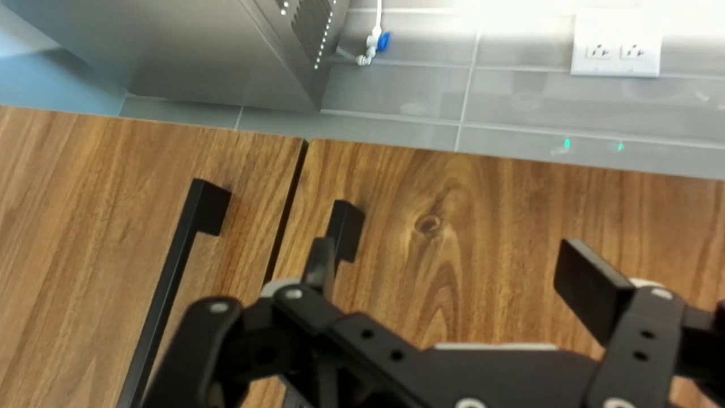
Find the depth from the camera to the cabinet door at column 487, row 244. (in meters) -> 0.252
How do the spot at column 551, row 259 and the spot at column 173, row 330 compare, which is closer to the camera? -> spot at column 551, row 259
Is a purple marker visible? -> no
